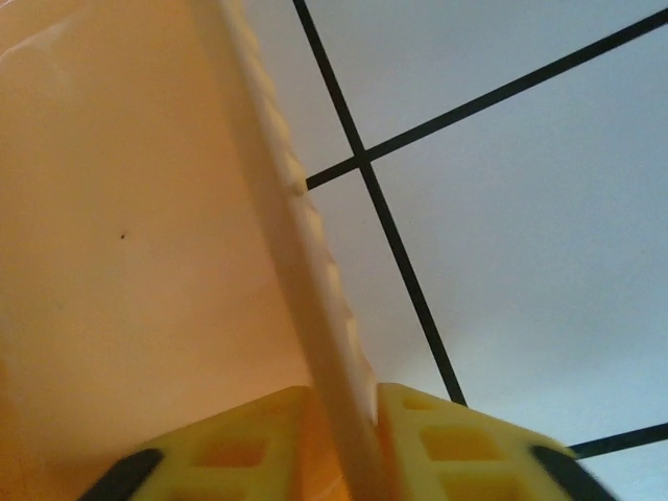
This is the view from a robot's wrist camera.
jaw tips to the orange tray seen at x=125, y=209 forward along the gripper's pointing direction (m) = 0.070
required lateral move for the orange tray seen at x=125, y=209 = left
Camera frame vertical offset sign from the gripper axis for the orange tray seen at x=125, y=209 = up
